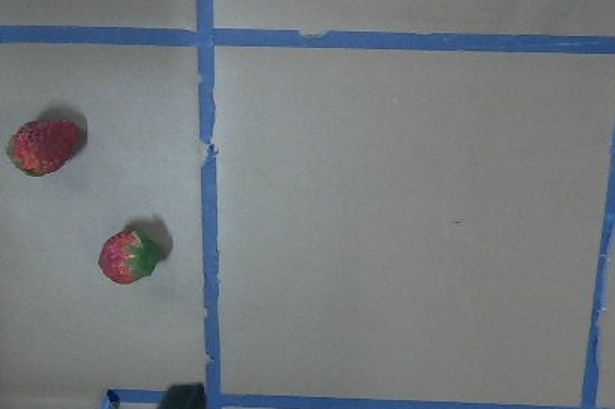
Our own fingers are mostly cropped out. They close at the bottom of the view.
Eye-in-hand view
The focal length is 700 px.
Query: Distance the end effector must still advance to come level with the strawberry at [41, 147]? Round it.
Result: Still 0.23 metres.
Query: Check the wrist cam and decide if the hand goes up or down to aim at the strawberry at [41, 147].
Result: Go up.
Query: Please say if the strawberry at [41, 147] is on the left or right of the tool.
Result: Left!
